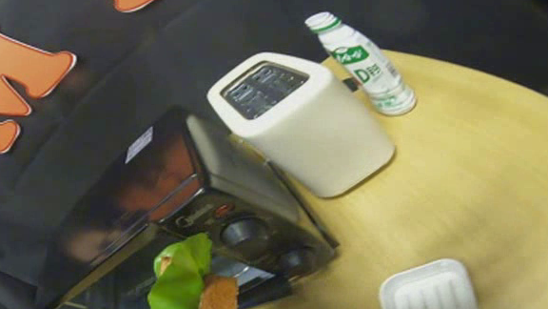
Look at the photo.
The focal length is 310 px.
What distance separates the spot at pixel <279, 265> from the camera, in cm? ~25.5 cm
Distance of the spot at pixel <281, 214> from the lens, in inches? ~9.0 in
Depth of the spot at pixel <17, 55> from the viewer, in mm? ~436 mm
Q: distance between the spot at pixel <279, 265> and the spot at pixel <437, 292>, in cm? ~14.5 cm
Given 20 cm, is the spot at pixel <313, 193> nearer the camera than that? nope
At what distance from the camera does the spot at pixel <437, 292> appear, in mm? ~213 mm
